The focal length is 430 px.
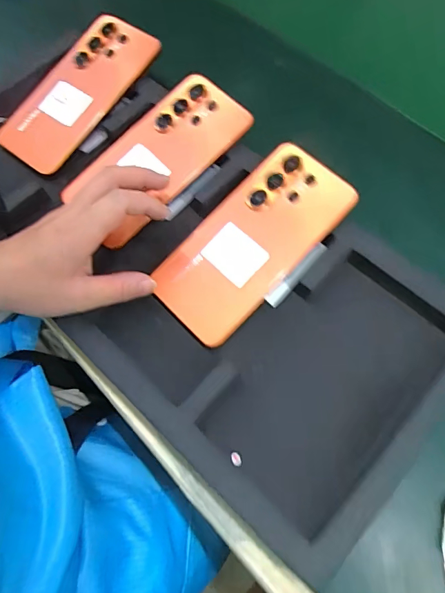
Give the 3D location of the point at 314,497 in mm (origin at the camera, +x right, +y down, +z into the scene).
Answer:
(61, 133, 299)

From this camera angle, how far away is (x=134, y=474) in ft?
1.440

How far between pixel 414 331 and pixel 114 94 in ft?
1.104

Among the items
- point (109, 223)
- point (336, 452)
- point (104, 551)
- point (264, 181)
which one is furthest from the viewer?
point (104, 551)

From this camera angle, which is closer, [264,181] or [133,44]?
[264,181]

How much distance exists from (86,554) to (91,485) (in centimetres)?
5.6

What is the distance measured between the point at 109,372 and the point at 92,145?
21.8 cm

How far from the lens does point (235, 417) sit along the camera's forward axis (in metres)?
0.313

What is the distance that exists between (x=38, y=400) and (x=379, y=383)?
10.68 inches

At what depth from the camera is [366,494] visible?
28.3 centimetres

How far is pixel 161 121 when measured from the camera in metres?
0.370

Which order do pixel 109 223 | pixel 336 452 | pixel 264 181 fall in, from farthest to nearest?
pixel 264 181, pixel 336 452, pixel 109 223

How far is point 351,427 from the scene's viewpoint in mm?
324

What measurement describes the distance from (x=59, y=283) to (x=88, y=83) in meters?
0.229

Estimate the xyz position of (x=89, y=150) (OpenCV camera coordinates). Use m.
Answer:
(-0.126, -0.139, 0.397)

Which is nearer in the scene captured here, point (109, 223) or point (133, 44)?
point (109, 223)

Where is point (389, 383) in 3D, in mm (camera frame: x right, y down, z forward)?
(125, 65, 333)

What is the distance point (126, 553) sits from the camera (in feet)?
1.314

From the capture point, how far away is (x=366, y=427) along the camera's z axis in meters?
0.322

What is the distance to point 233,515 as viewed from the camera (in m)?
0.305

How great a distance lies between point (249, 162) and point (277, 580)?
30.8 centimetres

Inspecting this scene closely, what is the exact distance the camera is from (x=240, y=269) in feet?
1.106

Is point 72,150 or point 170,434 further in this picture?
point 72,150
